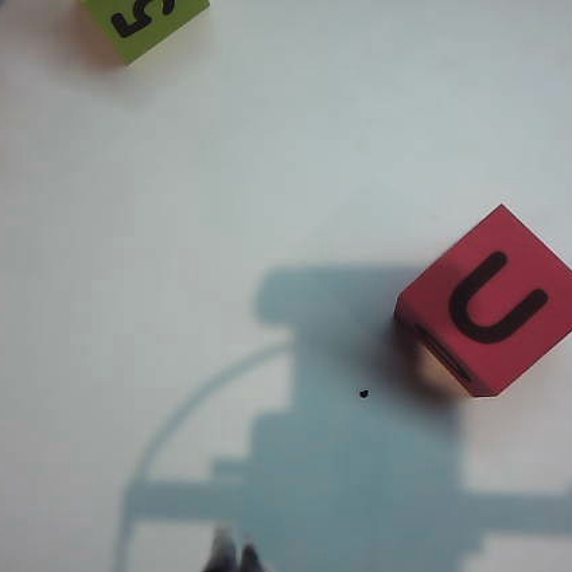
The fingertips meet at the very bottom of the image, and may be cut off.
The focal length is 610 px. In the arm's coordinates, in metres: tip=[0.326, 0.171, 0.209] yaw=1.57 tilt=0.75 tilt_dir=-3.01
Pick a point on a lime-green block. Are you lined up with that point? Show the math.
Lime-green block: pixel (137, 26)
Where the gripper would land if lowered straight down: (325, 482)
Gap right in the image ≈ -0.088 m
Gap up in the image ≈ 0.207 m
Image right, in the arm's axes = (cos(yaw), sin(yaw)) = (cos(1.57), sin(1.57)) = (0.001, 1.000)
Image up, in the arm's axes = (-sin(yaw), cos(yaw)) = (-1.000, 0.001)
Move = gap right × image right + gap up × image up = -0.088 × (0.001, 1.000) + 0.207 × (-1.000, 0.001) = (-0.207, -0.088) m
New position = tip + move = (0.326, 0.171) + (-0.207, -0.088) = (0.119, 0.083) m
Distance to move = √((-0.207)² + (-0.088)²) = 0.225 m
Lined up (within 0.02 m)? 0.225 ≥ 0.02, so no
